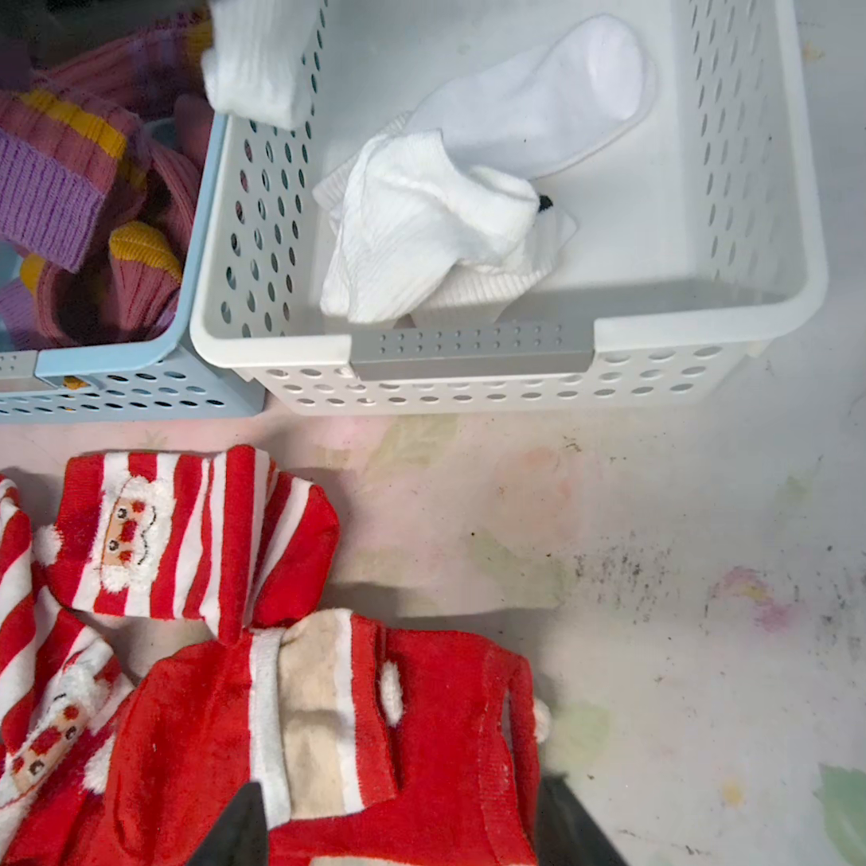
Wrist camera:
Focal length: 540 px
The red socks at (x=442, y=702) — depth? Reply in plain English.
Somewhere near 8.8 inches.
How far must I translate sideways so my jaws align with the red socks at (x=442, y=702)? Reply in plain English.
Around 0.9 inches right.
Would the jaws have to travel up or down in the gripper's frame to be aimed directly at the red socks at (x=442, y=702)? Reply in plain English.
It's down in the gripper's frame.
